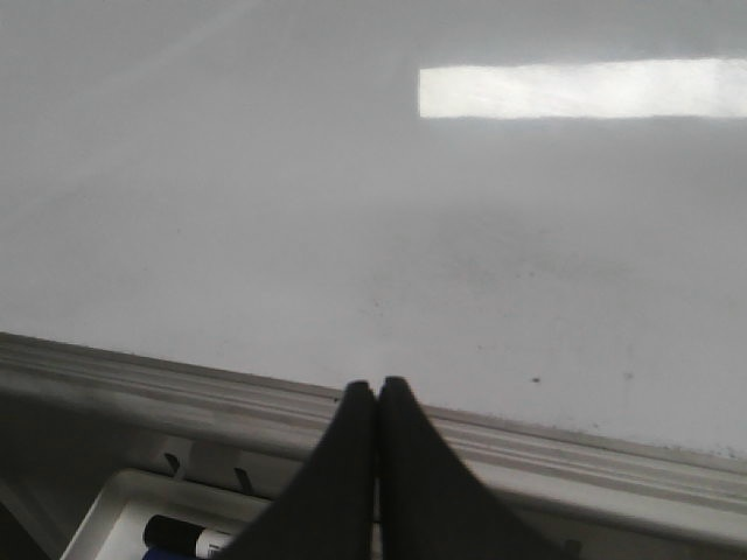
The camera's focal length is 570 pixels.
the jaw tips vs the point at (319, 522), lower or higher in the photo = higher
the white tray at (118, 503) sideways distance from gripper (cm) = left: 13.7
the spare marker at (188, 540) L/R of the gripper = left
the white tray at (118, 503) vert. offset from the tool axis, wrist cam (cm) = down: 15.4
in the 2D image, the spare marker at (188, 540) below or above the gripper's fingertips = below
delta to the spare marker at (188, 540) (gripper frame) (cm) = left: 9.4, down: 15.8, forward: 12.5
